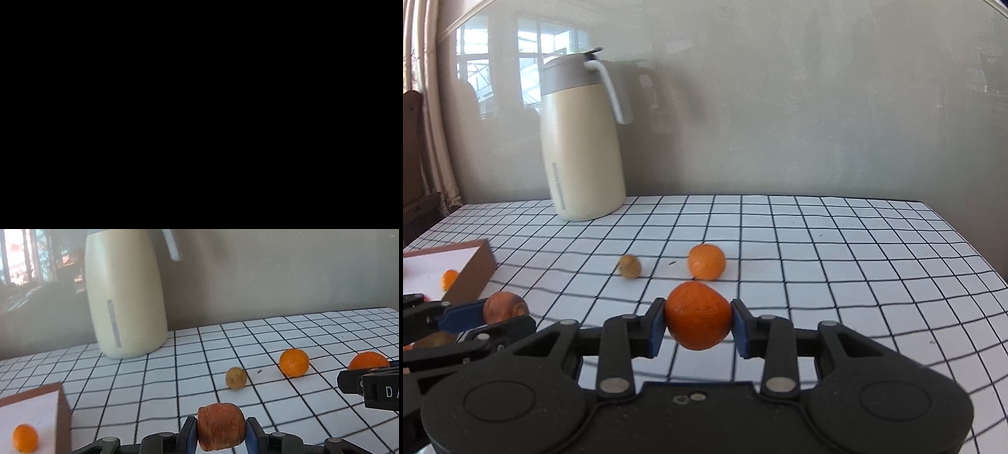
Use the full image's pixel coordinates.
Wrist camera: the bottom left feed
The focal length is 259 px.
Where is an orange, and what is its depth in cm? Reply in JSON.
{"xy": [294, 361], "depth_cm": 31.4}
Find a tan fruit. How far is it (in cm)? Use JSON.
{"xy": [236, 377], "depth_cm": 30.3}
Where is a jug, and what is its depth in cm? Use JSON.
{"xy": [126, 275], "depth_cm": 36.2}
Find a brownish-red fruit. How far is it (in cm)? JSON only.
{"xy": [220, 426], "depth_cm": 13.5}
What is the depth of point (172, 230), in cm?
36.6
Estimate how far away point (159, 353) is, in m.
0.425
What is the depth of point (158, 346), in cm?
43.5
